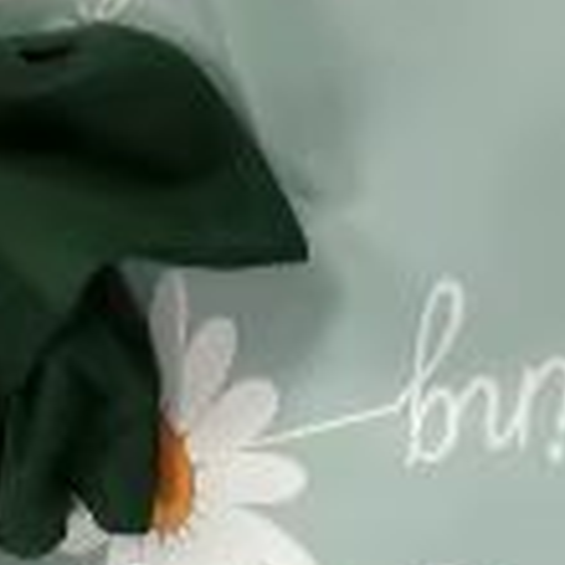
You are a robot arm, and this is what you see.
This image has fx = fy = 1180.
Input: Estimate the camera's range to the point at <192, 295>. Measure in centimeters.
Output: 29.8 cm, roughly.
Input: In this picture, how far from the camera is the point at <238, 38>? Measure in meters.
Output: Roughly 0.270 m.
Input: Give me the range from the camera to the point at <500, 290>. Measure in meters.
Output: I'd say 0.238 m.
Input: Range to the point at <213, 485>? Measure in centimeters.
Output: Somewhere near 30.8 cm.
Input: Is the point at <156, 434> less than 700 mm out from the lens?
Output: yes
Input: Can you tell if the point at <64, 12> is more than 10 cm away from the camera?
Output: yes
